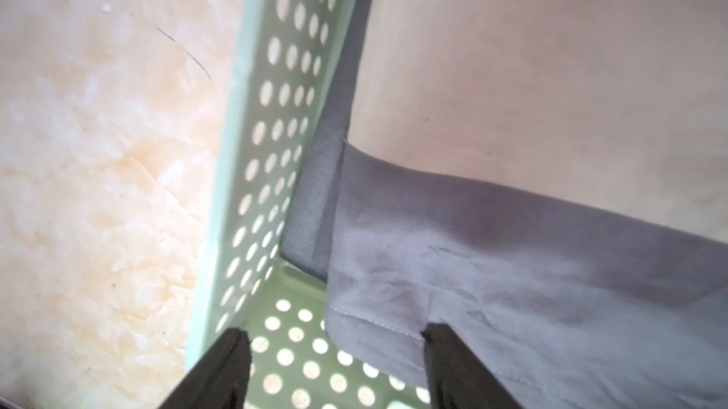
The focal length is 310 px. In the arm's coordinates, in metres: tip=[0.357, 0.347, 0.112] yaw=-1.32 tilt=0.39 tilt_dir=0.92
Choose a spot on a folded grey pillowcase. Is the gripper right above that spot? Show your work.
Folded grey pillowcase: at (555, 286)
Going straight down, the gripper lands at: (354, 285)
Gap right in the image ≈ 0.076 m
Gap up in the image ≈ 0.010 m
Image right, in the arm's axes = (cos(yaw), sin(yaw)) = (cos(-1.32), sin(-1.32)) = (0.248, -0.969)
Image up, in the arm's axes = (-sin(yaw), cos(yaw)) = (0.969, 0.248)
Move = gap right × image right + gap up × image up = 0.076 × (0.248, -0.969) + 0.010 × (0.969, 0.248) = (0.029, -0.071) m
New position = tip + move = (0.357, 0.347) + (0.029, -0.071) = (0.386, 0.276) m
Length of the move = √(0.029² + (-0.071)²) = 0.077 m
Lined up (within 0.02 m)? 0.077 ≥ 0.02, so no
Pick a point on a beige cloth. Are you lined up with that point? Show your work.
Beige cloth: at (555, 51)
Going straight down, the gripper lands at: (354, 285)
Gap right in the image ≈ 0.067 m
Gap up in the image ≈ 0.088 m
Image right, in the arm's axes = (cos(yaw), sin(yaw)) = (cos(-1.32), sin(-1.32)) = (0.248, -0.969)
Image up, in the arm's axes = (-sin(yaw), cos(yaw)) = (0.969, 0.248)
Move = gap right × image right + gap up × image up = 0.067 × (0.248, -0.969) + 0.088 × (0.969, 0.248) = (0.102, -0.043) m
New position = tip + move = (0.357, 0.347) + (0.102, -0.043) = (0.459, 0.304) m
Length of the move = √(0.102² + (-0.043)²) = 0.111 m
Lined up (within 0.02 m)? 0.111 ≥ 0.02, so no
